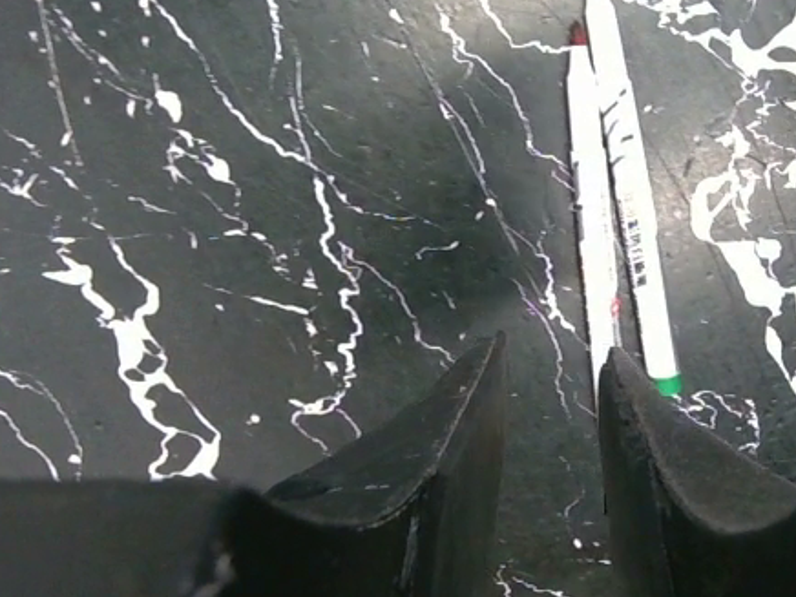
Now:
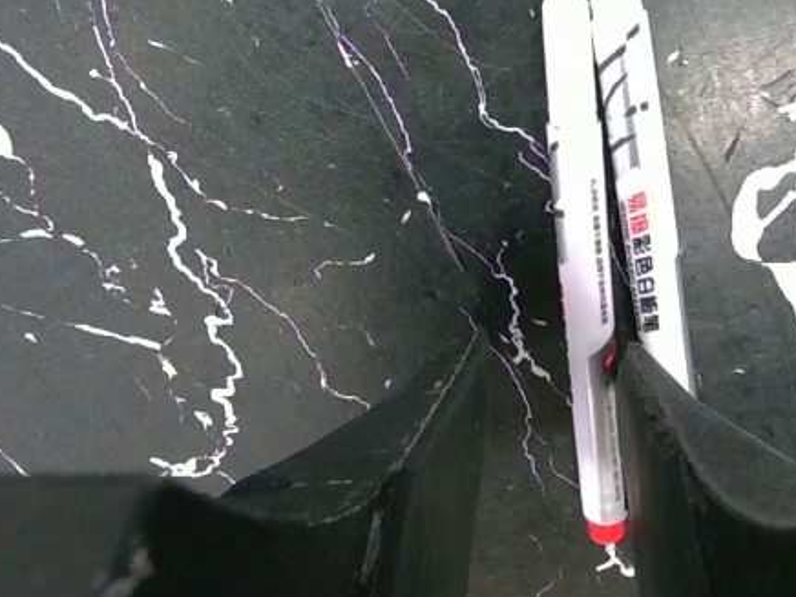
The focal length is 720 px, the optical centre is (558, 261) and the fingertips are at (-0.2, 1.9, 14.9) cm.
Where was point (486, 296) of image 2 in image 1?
[531, 270]
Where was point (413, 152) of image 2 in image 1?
[485, 172]
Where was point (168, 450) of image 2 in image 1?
[303, 392]
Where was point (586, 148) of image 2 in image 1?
[596, 164]
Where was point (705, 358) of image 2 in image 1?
[679, 312]
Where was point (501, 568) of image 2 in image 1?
[539, 486]
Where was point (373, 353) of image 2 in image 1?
[453, 313]
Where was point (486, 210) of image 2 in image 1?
[531, 209]
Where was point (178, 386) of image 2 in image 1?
[315, 342]
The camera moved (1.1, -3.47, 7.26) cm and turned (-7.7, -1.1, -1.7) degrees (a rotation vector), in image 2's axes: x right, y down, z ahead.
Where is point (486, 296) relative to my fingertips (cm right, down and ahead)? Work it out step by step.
Same point in image 1: (531, 270)
Lens distortion: small
With the camera's turn undone = (531, 270) rotated by (7.7, 1.1, 1.7) degrees = (546, 172)
Shift in y = 172 - 296 = -124 px
Pixels from centre = 172 - 261 = -89 px
Depth = (focal length × move down - pixels from centre × move ahead) / shift = (720 × (-3.47) - (-89) × 7.26) / (-124) = (-2498.4 - (-646.14)) / (-124) = -1852.26 / (-124) = 14.9 cm
Right of the camera = (x - centre x) × depth / focal length = (486 - 558) × 14.9 / 720 = -1.5 cm
Down from the camera = (y - centre y) × depth / focal length = (296 - 261) × 14.9 / 720 = 0.7 cm
Offset = (right, down, depth) - fingertips = (-1.5, 0.7, 14.9) - (-0.2, 1.9, 14.9) = (-1.3, -1.2, 0.0) cm
Between the fingers? maybe
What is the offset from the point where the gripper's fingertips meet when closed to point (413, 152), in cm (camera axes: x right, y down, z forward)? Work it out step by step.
Same point in image 1: (485, 172)
Lens distortion: small
With the camera's turn undone = (485, 172) rotated by (7.7, 1.1, 1.7) degrees = (501, 70)
Shift in x = 501 - 413 = 88 px
Pixels from centre = 501 - 558 = -57 px
Depth = (focal length × move right - pixels from centre × move ahead) / shift = (720 × 1.1 - (-57) × 7.26) / 88 = (792 - (-413.82)) / 88 = 1205.82 / 88 = 13.7 cm
Right of the camera = (x - centre x) × depth / focal length = (413 - 558) × 13.7 / 720 = -2.8 cm
Down from the camera = (y - centre y) × depth / focal length = (152 - 261) × 13.7 / 720 = -2.1 cm
Offset = (right, down, depth) - fingertips = (-2.8, -2.1, 13.7) - (-0.2, 1.9, 14.9) = (-2.6, -4.0, -1.2) cm
Between the fingers? no
